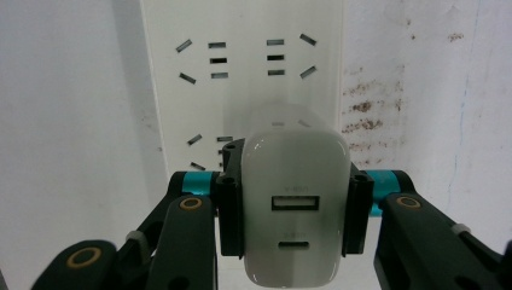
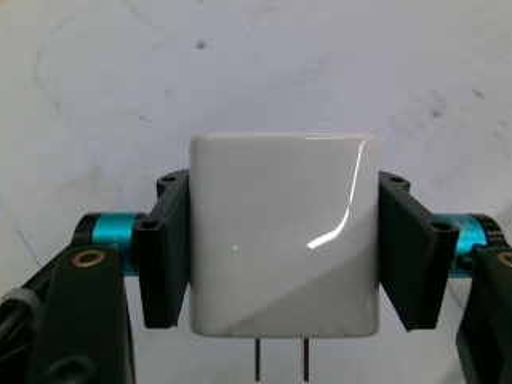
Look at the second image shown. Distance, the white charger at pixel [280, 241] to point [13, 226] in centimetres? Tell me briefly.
About 16.8 centimeters.
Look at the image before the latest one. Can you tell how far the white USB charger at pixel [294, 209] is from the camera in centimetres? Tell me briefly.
Roughly 7.6 centimeters from the viewpoint.
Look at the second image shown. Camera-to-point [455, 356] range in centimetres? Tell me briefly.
Maybe 18.2 centimeters.
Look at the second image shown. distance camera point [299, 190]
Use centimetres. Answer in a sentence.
The camera is 9.1 centimeters from point [299, 190].
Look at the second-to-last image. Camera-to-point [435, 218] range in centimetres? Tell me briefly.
Estimated at 6.4 centimeters.
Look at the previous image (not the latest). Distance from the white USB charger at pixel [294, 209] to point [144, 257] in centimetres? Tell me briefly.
Around 4.2 centimeters.
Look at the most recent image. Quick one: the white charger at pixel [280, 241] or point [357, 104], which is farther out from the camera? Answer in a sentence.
The more distant is point [357, 104].
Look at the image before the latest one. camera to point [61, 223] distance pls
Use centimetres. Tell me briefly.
Around 16.6 centimeters.
